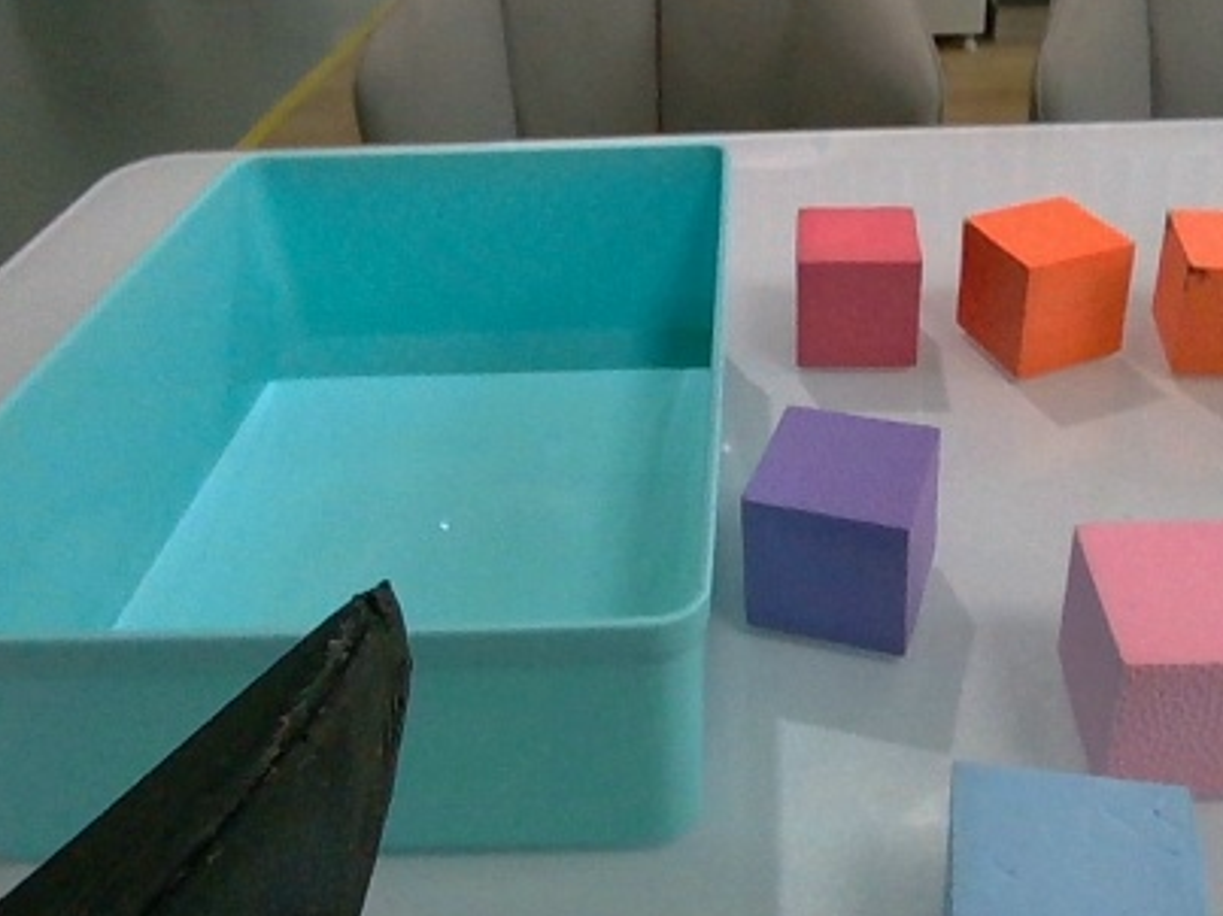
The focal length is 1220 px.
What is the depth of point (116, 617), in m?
0.45
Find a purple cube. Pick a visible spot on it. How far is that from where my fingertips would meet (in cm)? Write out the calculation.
Where the fingertips would meet: at (864, 572), depth ≈ 10.2 cm
Purple cube: at (842, 526), depth ≈ 40.2 cm
Forward = object depth - fingertip depth = 40.2 - 10.2 = 30.0 cm
Right of the fingertips ≈ 1.9 cm
Down from the fingertips ≈ 4.8 cm
Total distance = sqrt(forward^2 + right^2 + down^2) = sqrt(30.0^2 + 1.9^2 + 4.8^2) = 30.4 cm
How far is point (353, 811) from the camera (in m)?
0.09
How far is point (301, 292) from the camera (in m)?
0.61
